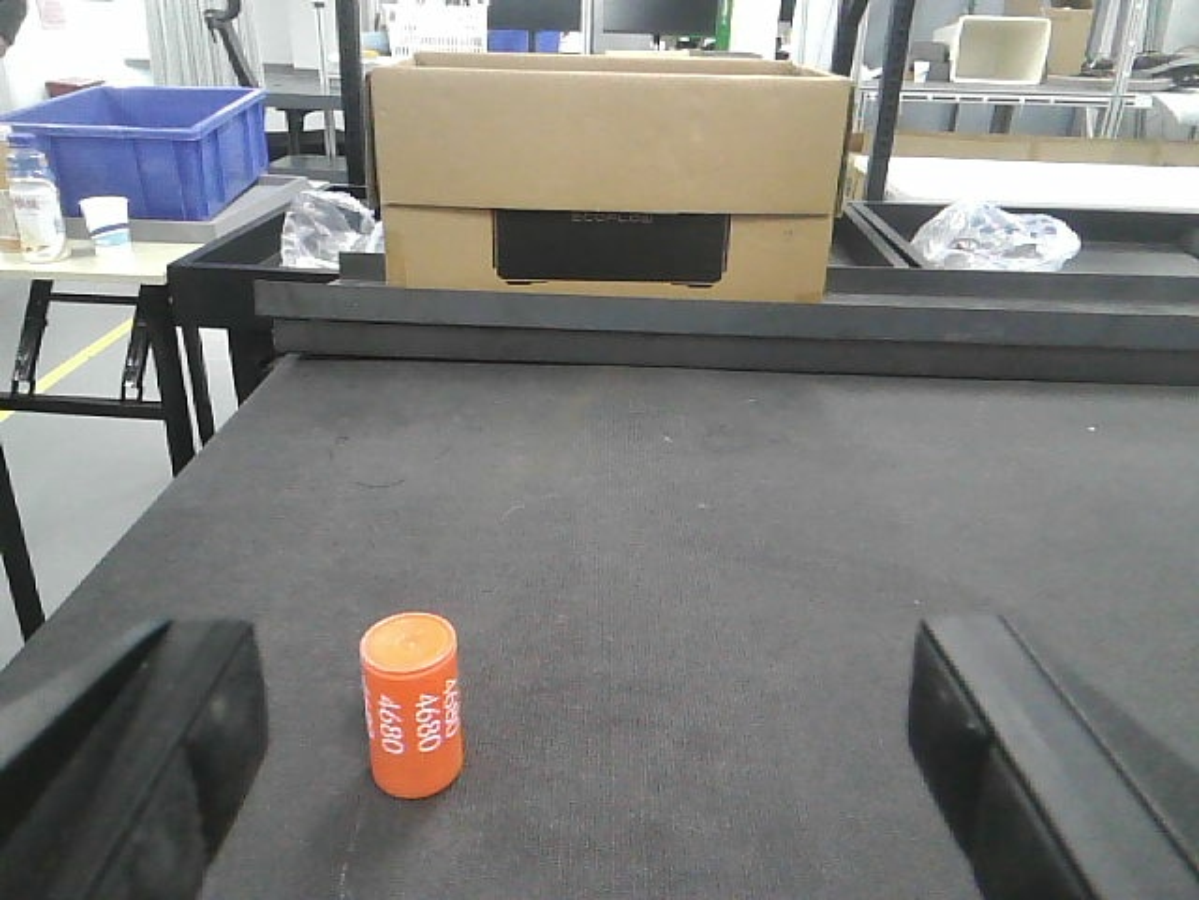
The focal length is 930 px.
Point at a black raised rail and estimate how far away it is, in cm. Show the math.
Position in the image: (752, 321)
Endpoints: (726, 369), (728, 301)
Size in pixels = sqrt((728 - 726)^2 + (369 - 301)^2) = 68 px
Actual size ≈ 7.4 cm
Distance = focal length * actual size / size in pixels = 930 * 7.4 / 68 = 101.2 cm
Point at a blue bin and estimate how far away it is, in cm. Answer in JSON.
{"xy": [139, 147], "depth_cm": 149.6}
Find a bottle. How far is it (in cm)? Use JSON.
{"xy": [29, 197], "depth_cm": 136.5}
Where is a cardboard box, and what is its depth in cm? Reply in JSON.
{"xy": [606, 179], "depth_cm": 92.1}
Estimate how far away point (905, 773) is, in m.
0.487
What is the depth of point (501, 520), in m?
0.702
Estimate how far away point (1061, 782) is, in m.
0.080
